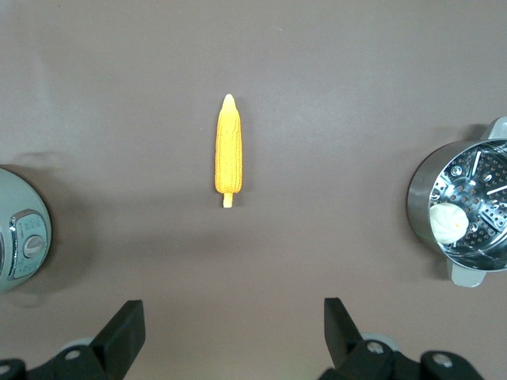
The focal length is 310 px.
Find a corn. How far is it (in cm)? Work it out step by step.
Pixel: (227, 156)
Edges: (228, 94), (228, 207)
Apparent size = 207 − 94 = 113 px
Physical size ≈ 21.0 cm
Depth = focal length × physical size ÷ apparent size = 310 × 21.0 ÷ 113 = 57.6 cm
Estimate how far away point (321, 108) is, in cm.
58.3
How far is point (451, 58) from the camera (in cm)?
56.8
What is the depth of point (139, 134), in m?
0.590
